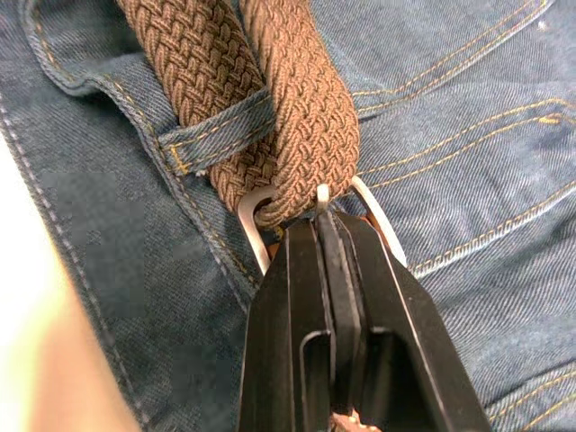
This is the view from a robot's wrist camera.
Input: Checking: how far is the surface at <154, 328> from my camera right now?
Output: It's roughly 99 mm from the lens.
Input: how far the belt at pixel <297, 117> from the surface at <154, 328>
Output: Estimated: 70 mm.
Input: From the camera, how far is the belt at pixel <297, 117>?
Output: Around 85 mm.
Input: Does the surface at <401, 229> appear closer to the camera than the surface at <336, 104> in this picture? Yes or no?
Output: No.
Input: What's the camera's distance to the surface at <202, 23>?
Output: Its depth is about 98 mm.
Input: How far away from the viewer does the surface at <447, 104> sit?
Output: About 147 mm from the camera.
Input: Say how far the surface at <447, 104> is from the surface at <336, 104>.
Output: That's roughly 78 mm.
